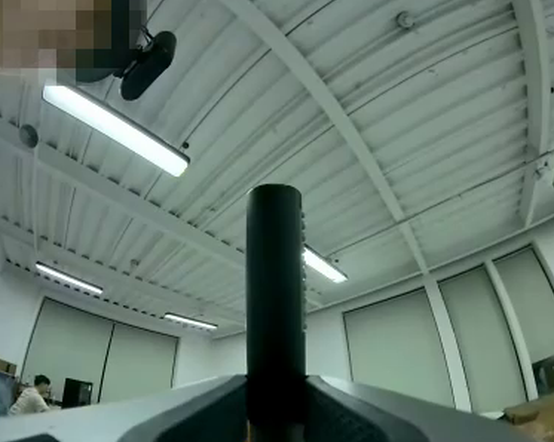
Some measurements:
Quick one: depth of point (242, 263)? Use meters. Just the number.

2.93

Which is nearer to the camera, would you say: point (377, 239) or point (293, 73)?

point (293, 73)

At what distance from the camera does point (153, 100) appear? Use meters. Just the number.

1.54

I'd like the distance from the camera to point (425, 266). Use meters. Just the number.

3.09

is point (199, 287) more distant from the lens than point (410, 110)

yes

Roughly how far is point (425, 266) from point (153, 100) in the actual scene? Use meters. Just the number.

3.93

